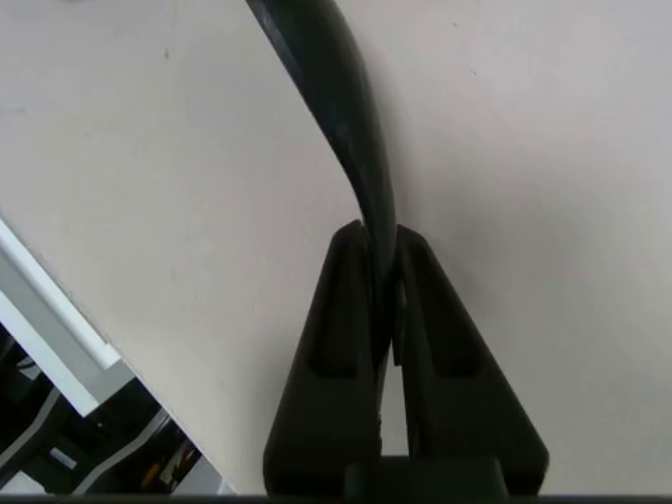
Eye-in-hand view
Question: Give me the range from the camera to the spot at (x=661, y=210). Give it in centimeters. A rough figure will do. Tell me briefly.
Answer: Estimated at 10 cm.

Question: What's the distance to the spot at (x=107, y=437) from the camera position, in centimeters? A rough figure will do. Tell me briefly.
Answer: Around 68 cm.

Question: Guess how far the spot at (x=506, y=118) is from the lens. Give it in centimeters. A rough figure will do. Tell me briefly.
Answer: Maybe 10 cm.

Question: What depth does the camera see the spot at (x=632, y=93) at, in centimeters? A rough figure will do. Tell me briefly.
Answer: 10 cm, roughly.

